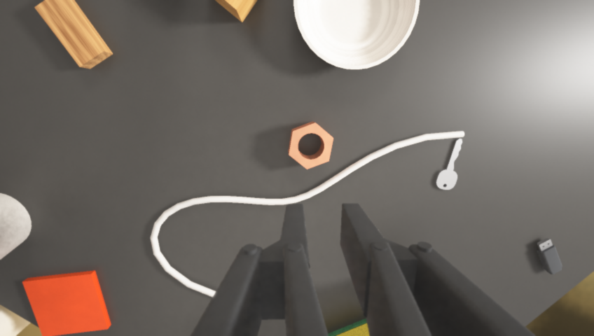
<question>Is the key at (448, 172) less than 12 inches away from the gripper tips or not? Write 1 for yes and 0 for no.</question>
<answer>1</answer>
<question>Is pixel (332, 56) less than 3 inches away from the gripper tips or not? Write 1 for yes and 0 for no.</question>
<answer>0</answer>
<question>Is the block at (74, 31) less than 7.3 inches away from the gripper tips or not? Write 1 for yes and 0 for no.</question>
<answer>0</answer>
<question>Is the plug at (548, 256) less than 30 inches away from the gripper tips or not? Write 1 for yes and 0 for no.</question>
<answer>1</answer>
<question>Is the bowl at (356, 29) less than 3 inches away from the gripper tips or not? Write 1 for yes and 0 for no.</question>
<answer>0</answer>
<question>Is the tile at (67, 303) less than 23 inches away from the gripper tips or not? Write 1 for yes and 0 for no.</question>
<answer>1</answer>
